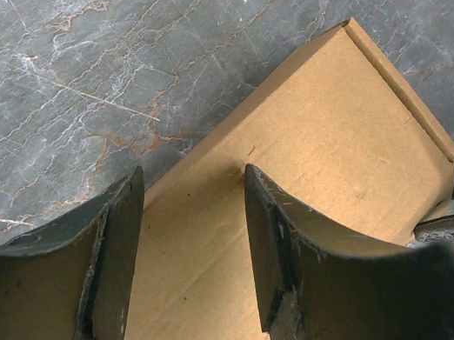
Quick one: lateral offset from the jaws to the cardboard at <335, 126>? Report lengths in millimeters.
Right: 66 millimeters

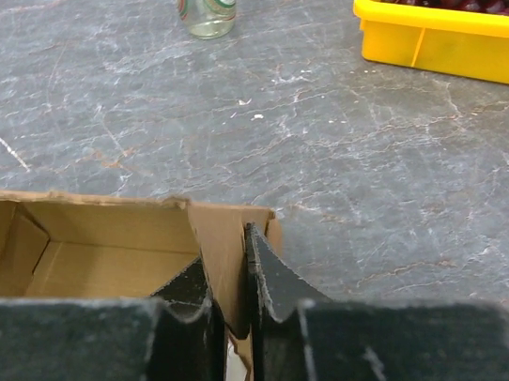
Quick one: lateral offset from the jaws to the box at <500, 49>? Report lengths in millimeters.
Right: 214 millimeters

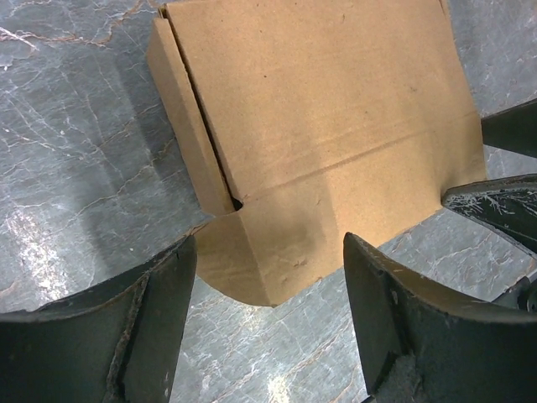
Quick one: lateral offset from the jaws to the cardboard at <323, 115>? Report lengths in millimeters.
Right: 27 millimeters

